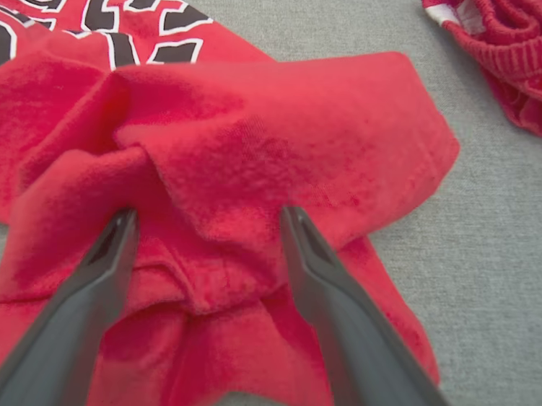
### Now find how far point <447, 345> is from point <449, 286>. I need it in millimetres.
23 millimeters.

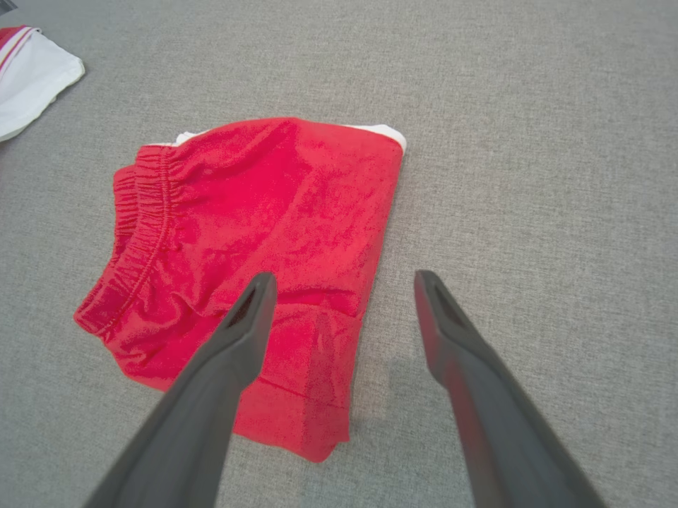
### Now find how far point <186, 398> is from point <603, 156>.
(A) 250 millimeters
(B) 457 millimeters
(A) 250 millimeters

